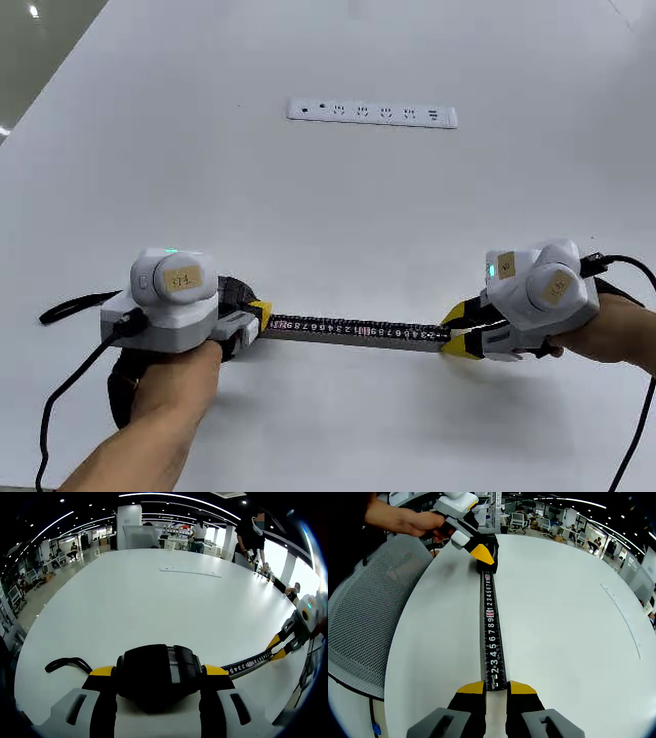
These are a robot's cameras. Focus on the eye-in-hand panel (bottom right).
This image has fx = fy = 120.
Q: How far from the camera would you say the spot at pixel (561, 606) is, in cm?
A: Approx. 19.6 centimetres
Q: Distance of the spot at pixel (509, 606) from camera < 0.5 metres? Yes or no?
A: Yes
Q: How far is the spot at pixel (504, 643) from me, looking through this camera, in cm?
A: Approx. 15.3 centimetres
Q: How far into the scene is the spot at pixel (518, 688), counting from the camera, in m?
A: Approx. 0.084 metres
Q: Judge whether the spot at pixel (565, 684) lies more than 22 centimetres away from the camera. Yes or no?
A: No
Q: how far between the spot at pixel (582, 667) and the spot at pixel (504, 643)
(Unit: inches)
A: Approx. 5.0 inches
